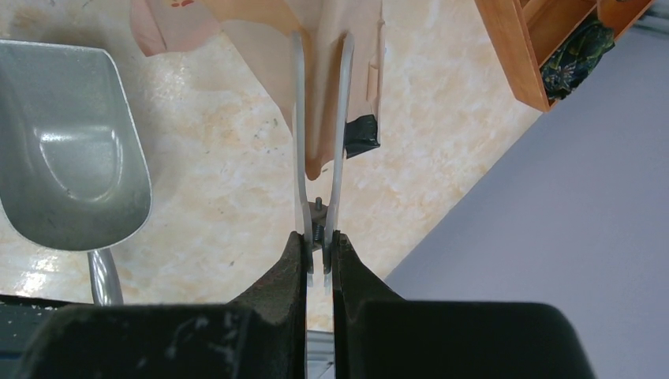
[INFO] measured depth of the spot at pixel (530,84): 392 millimetres
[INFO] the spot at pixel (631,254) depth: 456 millimetres
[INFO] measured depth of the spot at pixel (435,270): 607 millimetres
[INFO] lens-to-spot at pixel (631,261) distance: 454 millimetres
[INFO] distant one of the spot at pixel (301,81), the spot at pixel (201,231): the spot at pixel (201,231)
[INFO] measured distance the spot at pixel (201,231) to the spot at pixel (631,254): 548 millimetres
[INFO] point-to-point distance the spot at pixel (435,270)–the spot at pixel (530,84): 345 millimetres
